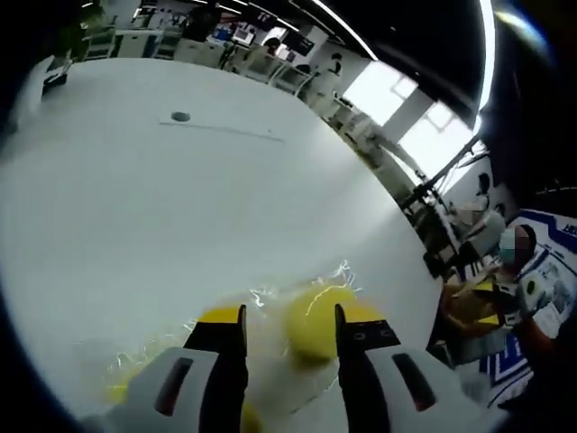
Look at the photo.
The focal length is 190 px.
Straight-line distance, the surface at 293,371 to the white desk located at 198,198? approximately 0.210m
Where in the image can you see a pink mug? not visible
